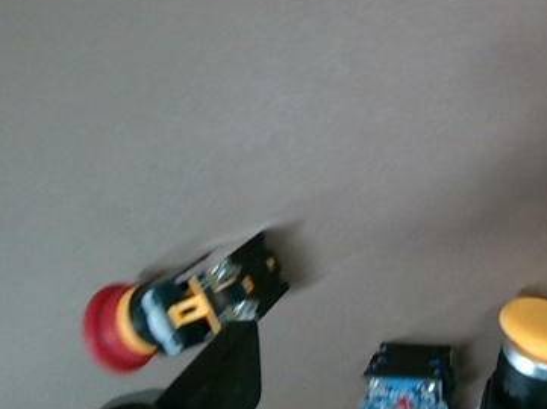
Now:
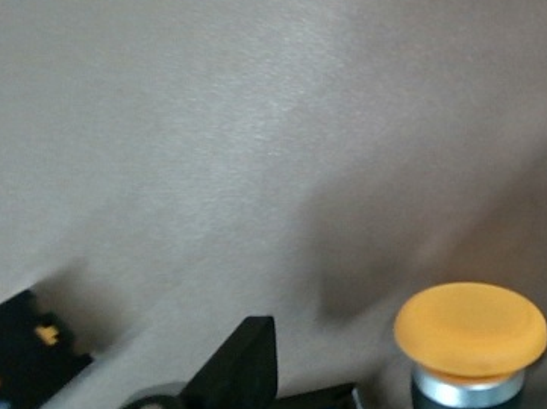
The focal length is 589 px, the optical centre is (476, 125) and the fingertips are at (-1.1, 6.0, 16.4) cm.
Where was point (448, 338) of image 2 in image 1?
[534, 333]
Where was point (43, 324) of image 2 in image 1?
[269, 257]
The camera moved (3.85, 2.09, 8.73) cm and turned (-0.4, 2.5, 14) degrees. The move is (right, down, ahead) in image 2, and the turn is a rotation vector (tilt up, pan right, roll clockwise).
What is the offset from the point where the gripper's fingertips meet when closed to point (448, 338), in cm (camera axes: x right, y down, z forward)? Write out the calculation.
In image 1: (534, 333)
Lens distortion: small
Corrected for the turn = (534, 333) rotated by (0.4, -2.5, -14) degrees = (556, 310)
Disparity in x = 556 - 448 = 108 px
Pixels from centre = 556 - 476 = 80 px
Depth = (focal length * move right - pixels from centre * move ahead) / disparity = (589 * 3.85 - 80 * 8.73) / 108 = (2267.65 - 698.4) / 108 = 1569.25 / 108 = 14.5 cm
Right of the camera = (x - centre x) * depth / focal length = (448 - 476) * 14.5 / 589 = -0.7 cm
Down from the camera = (y - centre y) * depth / focal length = (338 - 125) * 14.5 / 589 = 5.2 cm
From the fingertips = (right, down, depth) - fingertips = (-0.7, 5.2, 14.5) - (-1.1, 6.0, 16.4) = (0.4, -0.8, -1.9) cm
Between the fingers? yes
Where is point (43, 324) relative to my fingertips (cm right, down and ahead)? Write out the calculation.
In image 1: (269, 257)
Lens distortion: small
Corrected for the turn = (269, 257) rotated by (0.4, -2.5, -14) degrees = (279, 305)
Disparity in x = 279 - 43 = 236 px
Pixels from centre = 279 - 476 = -197 px
Depth = (focal length * move right - pixels from centre * move ahead) / disparity = (589 * 3.85 - (-197) * 8.73) / 236 = (2267.65 - (-1719.81)) / 236 = 3987.46 / 236 = 16.9 cm
Right of the camera ~ -12.6 cm
Down from the camera ~ 5.8 cm
From the fingertips = (right, down, depth) - fingertips = (-12.6, 5.8, 16.9) - (-1.1, 6.0, 16.4) = (-11.5, -0.2, 0.5) cm
Between the fingers? no
